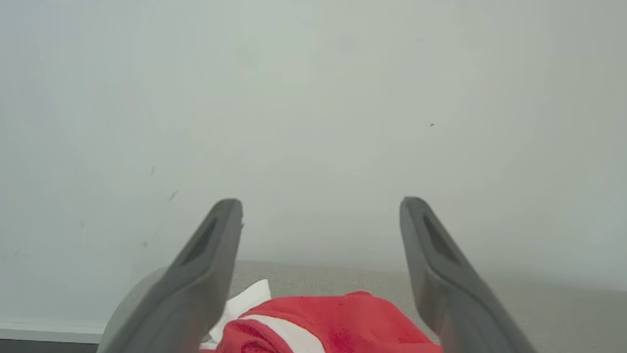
### distance from camera to the spot at (x=281, y=130)?
About 58.8 centimeters

### What's the depth to the spot at (x=266, y=111)?
About 57.5 centimeters

### What's the distance from my viewpoint to the spot at (x=519, y=254)?
About 72.7 centimeters

### Work out how far the spot at (x=494, y=51) is from the camera's viewpoint.
About 57.4 centimeters

